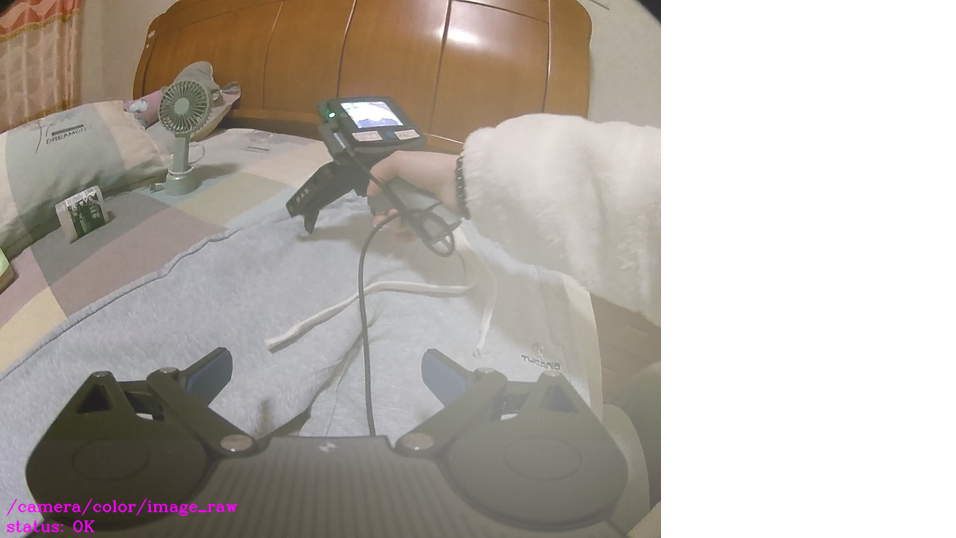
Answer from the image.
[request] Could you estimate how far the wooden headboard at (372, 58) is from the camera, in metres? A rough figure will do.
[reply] Maybe 0.62 m.
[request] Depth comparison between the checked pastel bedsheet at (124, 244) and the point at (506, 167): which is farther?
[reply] The farther one is the checked pastel bedsheet at (124, 244).
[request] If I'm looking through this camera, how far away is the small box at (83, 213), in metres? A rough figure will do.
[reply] About 0.36 m.
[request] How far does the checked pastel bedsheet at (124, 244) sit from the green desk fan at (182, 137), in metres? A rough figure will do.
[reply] Looks like 0.22 m.
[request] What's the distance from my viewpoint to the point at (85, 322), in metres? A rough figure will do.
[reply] Looks like 0.24 m.
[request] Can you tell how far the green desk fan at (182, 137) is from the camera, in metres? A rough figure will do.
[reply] Roughly 0.45 m from the viewpoint.
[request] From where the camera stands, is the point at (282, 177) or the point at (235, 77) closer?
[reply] Looks like the point at (282, 177).
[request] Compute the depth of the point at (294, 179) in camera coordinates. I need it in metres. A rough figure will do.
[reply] Roughly 0.54 m from the viewpoint.
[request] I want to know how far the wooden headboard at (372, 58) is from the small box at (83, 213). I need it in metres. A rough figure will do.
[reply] Close to 0.71 m.
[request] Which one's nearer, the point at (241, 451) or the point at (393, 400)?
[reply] The point at (241, 451).
